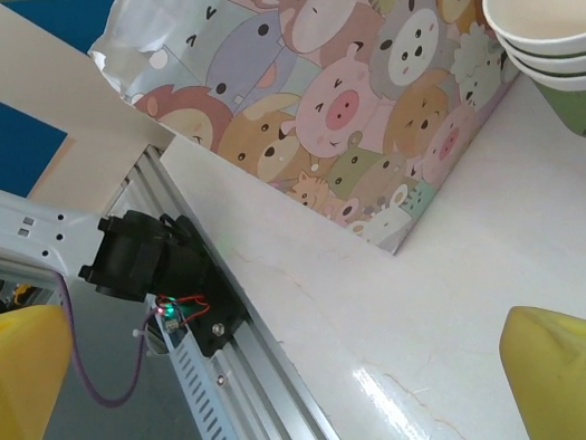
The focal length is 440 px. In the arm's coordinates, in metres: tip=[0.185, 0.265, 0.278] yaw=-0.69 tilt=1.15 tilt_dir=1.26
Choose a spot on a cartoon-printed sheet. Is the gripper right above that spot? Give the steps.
Cartoon-printed sheet: pixel (337, 63)
Spot straight below the gripper: (555, 400)
Error right in the image ≈ -0.029 m
Error up in the image ≈ 0.161 m
Image right, in the arm's axes = (cos(yaw), sin(yaw)) = (cos(-0.69), sin(-0.69)) = (0.771, -0.637)
Image up, in the arm's axes = (-sin(yaw), cos(yaw)) = (0.637, 0.771)
Move = error right · image right + error up · image up = -0.029 · (0.771, -0.637) + 0.161 · (0.637, 0.771) = (0.080, 0.143) m
New position = tip + move = (0.185, 0.265) + (0.080, 0.143) = (0.265, 0.408) m
Distance to move = √(0.080² + 0.143²) = 0.164 m
Lined up (within 0.02 m)? 0.164 ≥ 0.02, so no
